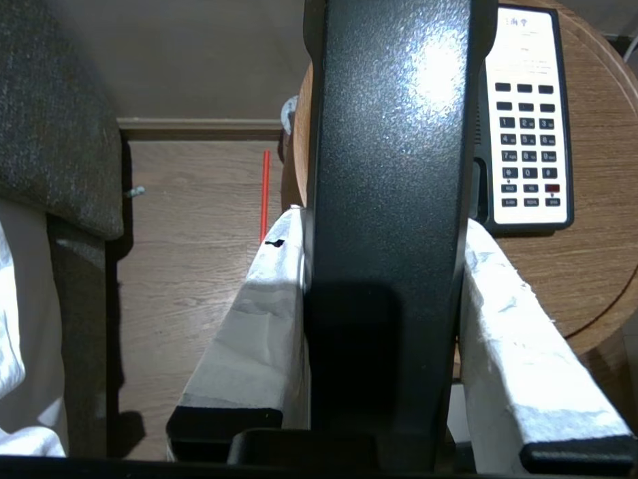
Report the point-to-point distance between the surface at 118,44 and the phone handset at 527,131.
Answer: Straight line: 62.2 centimetres.
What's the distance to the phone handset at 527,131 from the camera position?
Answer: Looks like 38.8 centimetres.
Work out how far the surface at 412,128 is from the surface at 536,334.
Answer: 4.9 centimetres or so.
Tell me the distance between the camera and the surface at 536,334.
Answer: About 8.3 centimetres from the camera.
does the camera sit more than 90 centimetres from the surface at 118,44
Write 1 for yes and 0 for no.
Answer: 0
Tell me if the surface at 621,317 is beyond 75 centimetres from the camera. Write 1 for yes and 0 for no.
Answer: 0
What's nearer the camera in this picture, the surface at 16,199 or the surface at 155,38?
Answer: Looks like the surface at 16,199.
